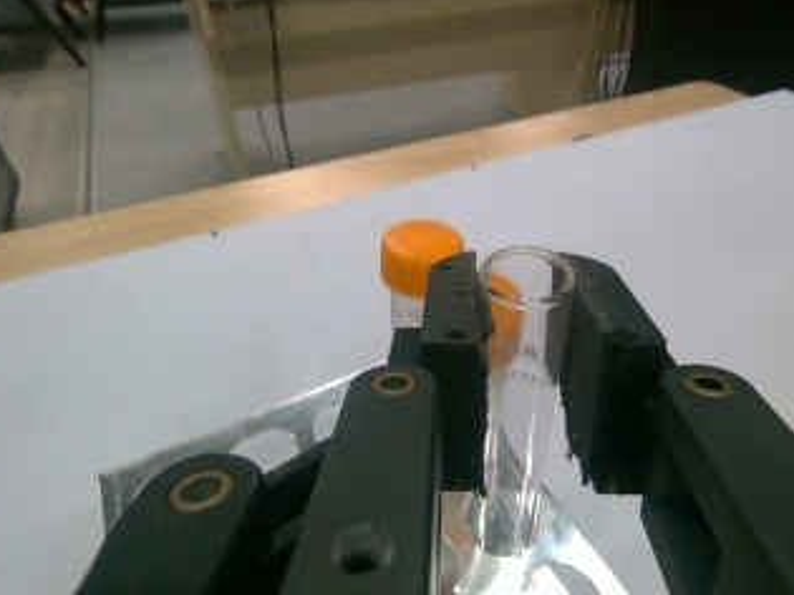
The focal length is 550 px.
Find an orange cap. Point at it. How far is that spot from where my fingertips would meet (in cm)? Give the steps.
Where the fingertips would meet: at (509, 302), depth ≈ 11.2 cm
Orange cap: at (419, 243), depth ≈ 13.4 cm
Forward = object depth - fingertip depth = 13.4 - 11.2 = 2.2 cm
Right of the fingertips ≈ -2.0 cm
Down from the fingertips ≈ -1.4 cm
Straight-line distance = √(forward² + right² + down²) = √(2.2² + (-2.0)² + (-1.4)²) = 3.3 cm
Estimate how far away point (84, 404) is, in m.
0.25
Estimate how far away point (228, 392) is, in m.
0.26
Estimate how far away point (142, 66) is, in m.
2.80
